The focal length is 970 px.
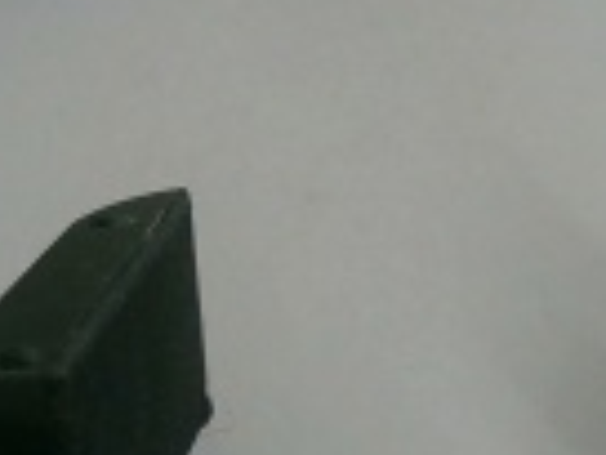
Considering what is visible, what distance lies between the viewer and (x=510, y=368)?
16.0 centimetres

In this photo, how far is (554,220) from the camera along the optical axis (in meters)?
0.17

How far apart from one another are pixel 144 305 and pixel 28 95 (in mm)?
178

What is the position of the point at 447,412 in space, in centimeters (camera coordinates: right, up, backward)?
(2.5, -3.1, -16.0)

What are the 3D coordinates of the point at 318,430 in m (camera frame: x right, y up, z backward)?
(0.003, -0.035, -0.168)

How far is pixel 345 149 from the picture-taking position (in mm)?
203

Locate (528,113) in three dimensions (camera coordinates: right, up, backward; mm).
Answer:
(45, 22, -189)

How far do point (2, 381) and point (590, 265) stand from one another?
4.60 inches

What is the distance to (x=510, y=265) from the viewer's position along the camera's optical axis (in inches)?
6.74

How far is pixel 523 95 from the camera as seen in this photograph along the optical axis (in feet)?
0.63

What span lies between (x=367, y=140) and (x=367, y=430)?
64mm

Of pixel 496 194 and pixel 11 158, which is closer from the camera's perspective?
pixel 496 194

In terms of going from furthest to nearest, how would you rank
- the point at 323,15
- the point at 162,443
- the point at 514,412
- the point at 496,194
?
the point at 323,15 > the point at 496,194 > the point at 514,412 > the point at 162,443

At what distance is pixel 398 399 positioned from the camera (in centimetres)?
16.5

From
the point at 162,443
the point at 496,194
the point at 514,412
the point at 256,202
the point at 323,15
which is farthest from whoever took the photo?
the point at 323,15

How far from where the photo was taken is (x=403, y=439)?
6.31 inches

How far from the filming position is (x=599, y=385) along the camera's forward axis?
15.2cm

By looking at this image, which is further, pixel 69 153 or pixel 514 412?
pixel 69 153

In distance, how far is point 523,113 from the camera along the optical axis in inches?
7.44

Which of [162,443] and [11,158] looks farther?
[11,158]

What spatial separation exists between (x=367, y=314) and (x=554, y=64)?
6.4 cm

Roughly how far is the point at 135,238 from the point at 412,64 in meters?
0.13

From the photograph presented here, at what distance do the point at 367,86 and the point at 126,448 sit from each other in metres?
0.14
